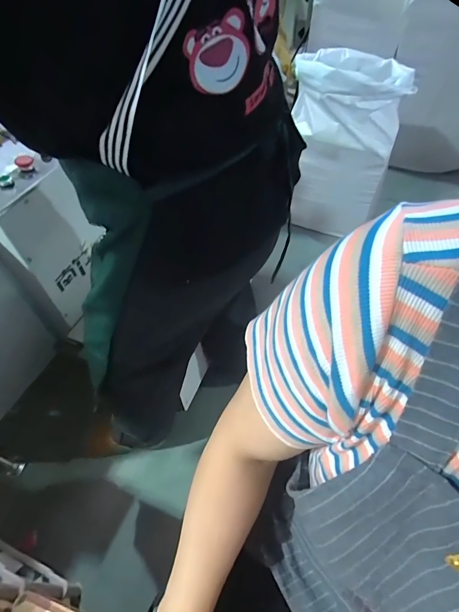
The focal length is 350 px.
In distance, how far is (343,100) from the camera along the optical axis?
1.08m

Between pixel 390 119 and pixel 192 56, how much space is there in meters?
1.09

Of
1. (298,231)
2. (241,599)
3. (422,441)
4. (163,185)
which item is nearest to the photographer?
(422,441)

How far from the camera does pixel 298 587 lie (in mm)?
392

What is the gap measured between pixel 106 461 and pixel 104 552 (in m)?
0.21

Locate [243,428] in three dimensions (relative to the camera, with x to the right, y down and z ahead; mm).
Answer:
(13, 117, 330)

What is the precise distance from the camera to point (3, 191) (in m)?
0.71

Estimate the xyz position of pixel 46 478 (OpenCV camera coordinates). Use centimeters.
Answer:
(-48.7, 45.9, 92.3)

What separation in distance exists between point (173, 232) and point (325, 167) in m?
1.03

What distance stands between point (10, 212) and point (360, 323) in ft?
2.48

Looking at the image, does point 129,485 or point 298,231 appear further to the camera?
point 298,231

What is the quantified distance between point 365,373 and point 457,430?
0.05 metres

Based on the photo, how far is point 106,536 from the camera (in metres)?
0.87

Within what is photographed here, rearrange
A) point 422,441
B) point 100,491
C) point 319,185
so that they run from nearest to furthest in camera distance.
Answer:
point 422,441
point 100,491
point 319,185

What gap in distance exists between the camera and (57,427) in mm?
1050

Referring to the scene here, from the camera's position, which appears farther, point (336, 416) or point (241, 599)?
point (241, 599)

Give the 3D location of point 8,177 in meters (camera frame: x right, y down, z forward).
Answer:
(-0.468, -0.272, 0.736)

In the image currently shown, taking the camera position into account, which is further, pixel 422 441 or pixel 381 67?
pixel 381 67

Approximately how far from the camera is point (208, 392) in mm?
1055

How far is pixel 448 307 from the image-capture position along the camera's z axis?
16.4 centimetres

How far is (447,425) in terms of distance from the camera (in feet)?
0.58

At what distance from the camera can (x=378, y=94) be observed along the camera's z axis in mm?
1049

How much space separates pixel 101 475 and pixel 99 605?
277 mm
